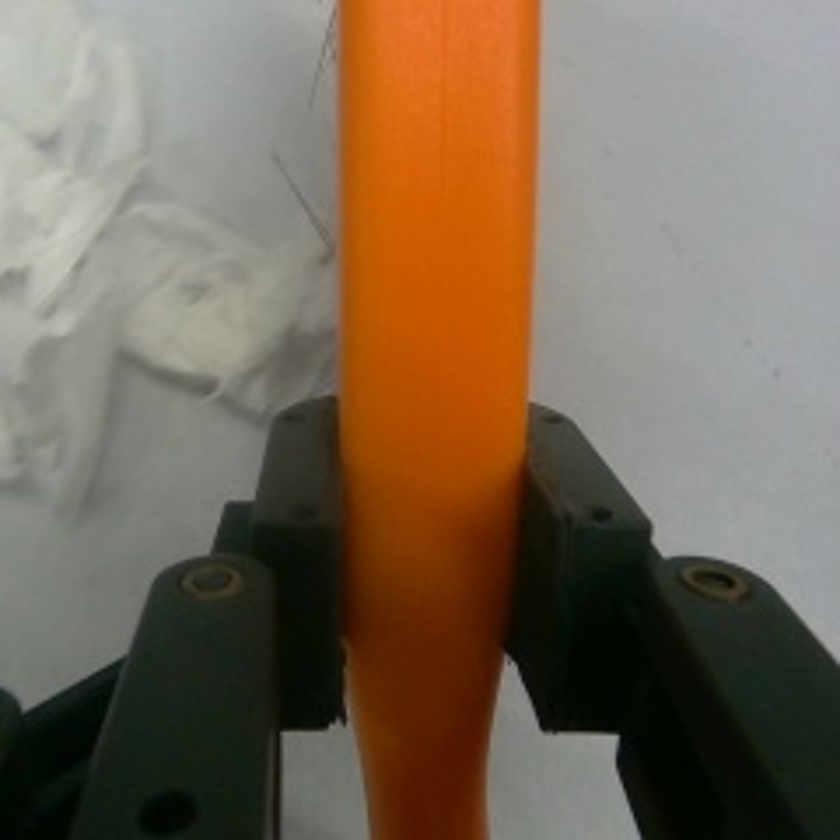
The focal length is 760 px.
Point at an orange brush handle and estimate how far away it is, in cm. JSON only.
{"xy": [435, 316], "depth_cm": 8.3}
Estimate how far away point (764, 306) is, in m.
0.17
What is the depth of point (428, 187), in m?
0.08
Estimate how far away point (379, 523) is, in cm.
8.8
